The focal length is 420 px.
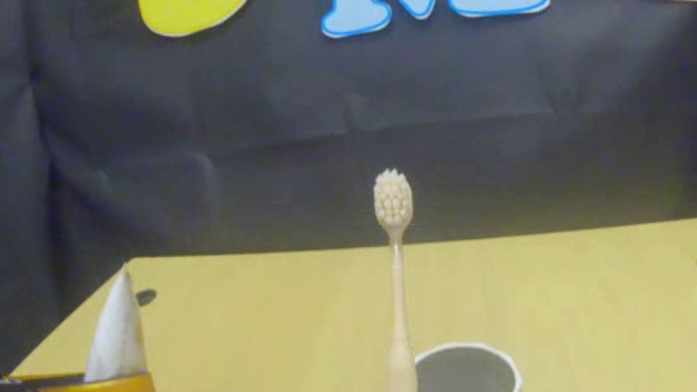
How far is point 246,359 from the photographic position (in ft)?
1.377

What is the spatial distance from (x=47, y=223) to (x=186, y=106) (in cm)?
52.7

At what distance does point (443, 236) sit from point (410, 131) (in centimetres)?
21.2

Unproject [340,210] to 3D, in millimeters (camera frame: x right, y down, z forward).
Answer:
(-15, 29, 731)

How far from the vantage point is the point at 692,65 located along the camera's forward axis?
45.2 cm

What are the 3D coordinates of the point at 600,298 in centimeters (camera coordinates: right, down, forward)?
(30.8, 14.0, 41.8)

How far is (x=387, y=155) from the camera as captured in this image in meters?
0.674

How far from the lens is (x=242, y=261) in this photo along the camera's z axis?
677 mm

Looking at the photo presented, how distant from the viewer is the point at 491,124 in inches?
23.86

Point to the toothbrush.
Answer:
(394, 317)

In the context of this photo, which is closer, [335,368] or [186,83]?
[335,368]

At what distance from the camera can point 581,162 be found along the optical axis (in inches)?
22.71

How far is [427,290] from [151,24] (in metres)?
0.769

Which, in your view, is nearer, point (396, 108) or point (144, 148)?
point (396, 108)

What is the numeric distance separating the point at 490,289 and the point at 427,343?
5.29 inches

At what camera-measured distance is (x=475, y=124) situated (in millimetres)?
614

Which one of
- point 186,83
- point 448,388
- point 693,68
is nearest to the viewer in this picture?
point 448,388

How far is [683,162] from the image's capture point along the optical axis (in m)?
0.513
